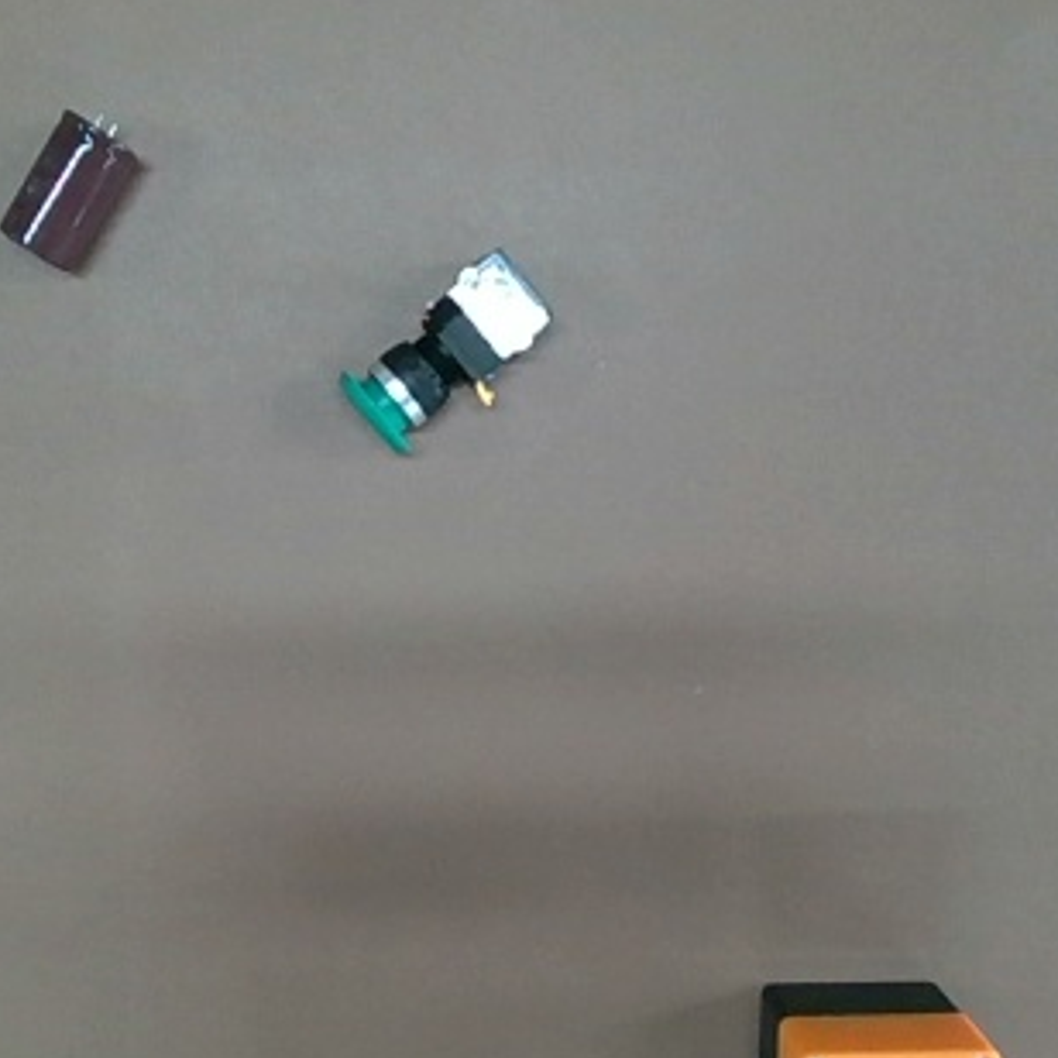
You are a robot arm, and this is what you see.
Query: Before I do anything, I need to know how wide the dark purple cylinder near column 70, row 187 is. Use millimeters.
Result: about 32mm
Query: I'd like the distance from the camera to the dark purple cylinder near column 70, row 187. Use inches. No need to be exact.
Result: about 19in
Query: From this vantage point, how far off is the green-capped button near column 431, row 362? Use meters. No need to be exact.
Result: about 0.49m
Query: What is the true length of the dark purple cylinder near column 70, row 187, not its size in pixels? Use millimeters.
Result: about 52mm
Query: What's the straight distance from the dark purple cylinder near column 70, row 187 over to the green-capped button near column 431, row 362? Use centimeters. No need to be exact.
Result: about 15cm
